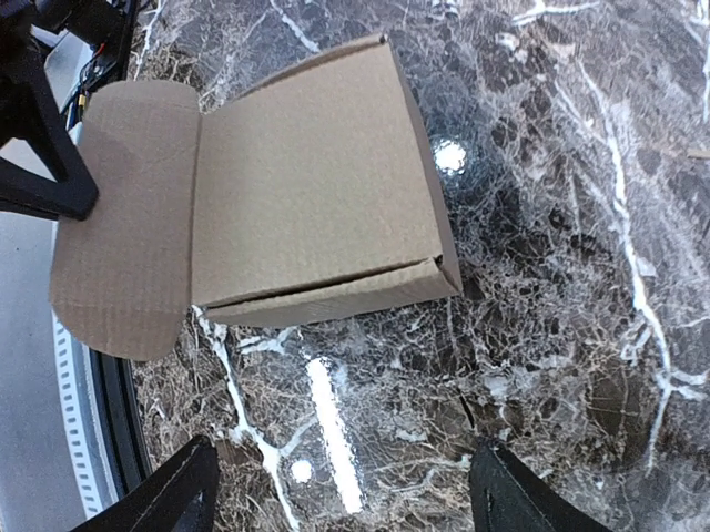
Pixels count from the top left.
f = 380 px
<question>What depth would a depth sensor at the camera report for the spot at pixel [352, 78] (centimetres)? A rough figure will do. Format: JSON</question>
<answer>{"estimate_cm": 15}</answer>
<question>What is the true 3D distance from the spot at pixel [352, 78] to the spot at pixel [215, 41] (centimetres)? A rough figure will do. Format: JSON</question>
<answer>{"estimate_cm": 23}</answer>
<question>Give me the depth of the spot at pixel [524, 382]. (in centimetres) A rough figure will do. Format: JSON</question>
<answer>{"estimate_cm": 16}</answer>
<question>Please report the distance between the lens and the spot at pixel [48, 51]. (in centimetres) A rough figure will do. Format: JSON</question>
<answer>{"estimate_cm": 51}</answer>
